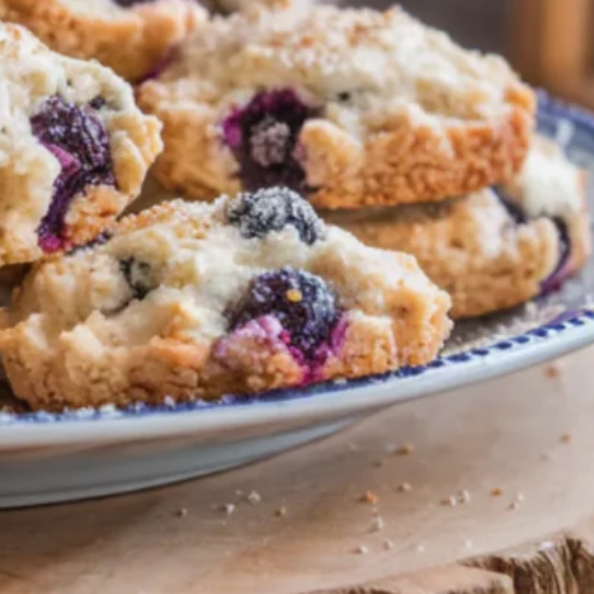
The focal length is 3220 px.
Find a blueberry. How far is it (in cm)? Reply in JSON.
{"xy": [74, 159], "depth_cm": 47.9}
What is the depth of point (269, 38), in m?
0.540
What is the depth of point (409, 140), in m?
0.514
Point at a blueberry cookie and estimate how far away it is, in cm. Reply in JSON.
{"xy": [216, 308], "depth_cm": 46.7}
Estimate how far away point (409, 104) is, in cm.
52.1
